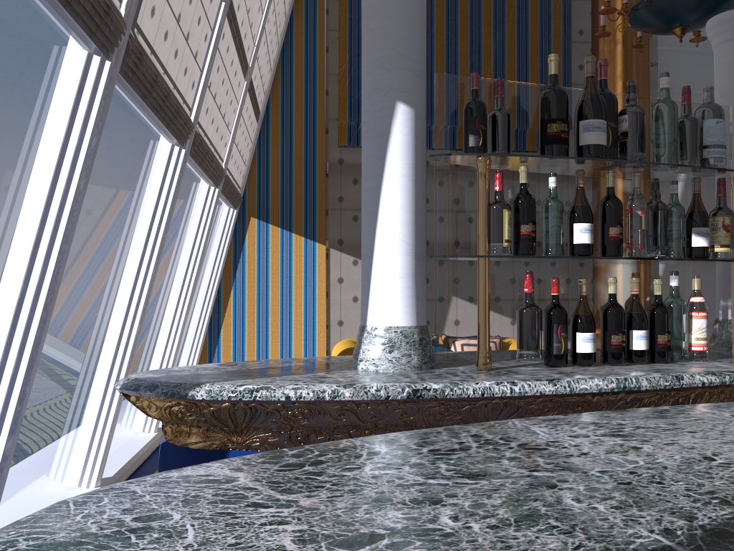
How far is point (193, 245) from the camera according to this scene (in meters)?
5.37

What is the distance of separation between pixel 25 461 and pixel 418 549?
7679mm

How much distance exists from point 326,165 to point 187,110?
11.2ft

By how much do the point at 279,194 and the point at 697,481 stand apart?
258 inches

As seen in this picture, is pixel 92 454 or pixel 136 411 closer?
pixel 92 454

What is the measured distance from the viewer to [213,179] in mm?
5095

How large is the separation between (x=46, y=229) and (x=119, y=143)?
907 inches

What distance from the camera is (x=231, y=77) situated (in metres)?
4.86

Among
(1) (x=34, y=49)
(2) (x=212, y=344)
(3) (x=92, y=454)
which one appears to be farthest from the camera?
(1) (x=34, y=49)

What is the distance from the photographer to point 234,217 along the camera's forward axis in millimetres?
6831

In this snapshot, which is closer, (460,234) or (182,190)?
(460,234)

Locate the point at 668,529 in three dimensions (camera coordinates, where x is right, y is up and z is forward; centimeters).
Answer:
(25, -21, 55)

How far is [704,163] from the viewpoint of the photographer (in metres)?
1.88

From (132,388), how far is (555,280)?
3.68 feet

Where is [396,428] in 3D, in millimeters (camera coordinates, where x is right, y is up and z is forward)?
(35, -337, 1464)

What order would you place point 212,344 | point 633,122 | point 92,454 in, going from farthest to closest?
1. point 212,344
2. point 92,454
3. point 633,122

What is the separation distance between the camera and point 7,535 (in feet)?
1.78

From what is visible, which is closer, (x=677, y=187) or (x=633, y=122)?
(x=677, y=187)

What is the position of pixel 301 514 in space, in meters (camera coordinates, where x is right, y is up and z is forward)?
(-0.07, -0.21, 0.59)

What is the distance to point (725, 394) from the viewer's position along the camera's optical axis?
1.66 m

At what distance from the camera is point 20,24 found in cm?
2194

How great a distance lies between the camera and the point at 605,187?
1925mm

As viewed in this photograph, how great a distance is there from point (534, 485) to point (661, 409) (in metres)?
0.55
